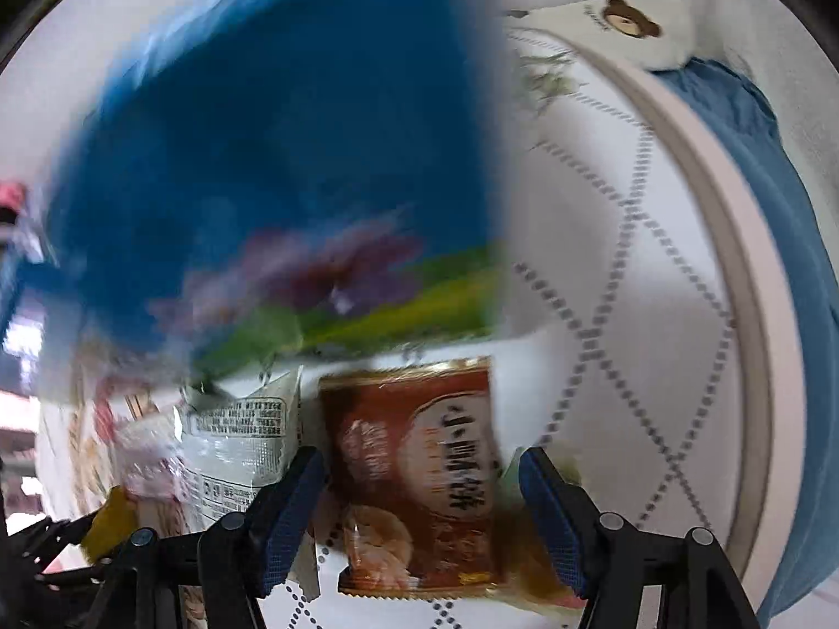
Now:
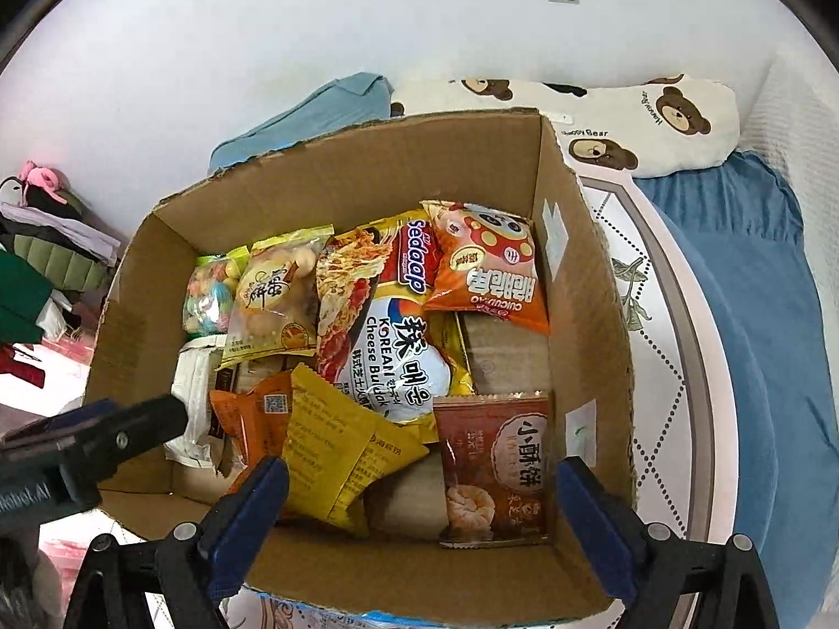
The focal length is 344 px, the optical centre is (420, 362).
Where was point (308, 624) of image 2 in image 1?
hidden
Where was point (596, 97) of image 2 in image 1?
[539, 14]
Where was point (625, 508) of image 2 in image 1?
on the gripper
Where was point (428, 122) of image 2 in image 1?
out of view
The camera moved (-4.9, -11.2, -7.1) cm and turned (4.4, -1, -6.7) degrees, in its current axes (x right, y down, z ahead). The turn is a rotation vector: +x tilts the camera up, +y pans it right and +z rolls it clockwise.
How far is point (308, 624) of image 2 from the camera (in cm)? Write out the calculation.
Match in image 1: hidden, so can't triangulate
Estimated depth ≈ 20.3 cm
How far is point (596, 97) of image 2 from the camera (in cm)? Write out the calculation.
Match in image 1: (539, 14)
Lens distortion: too large to triangulate
Estimated depth ≈ 60.4 cm
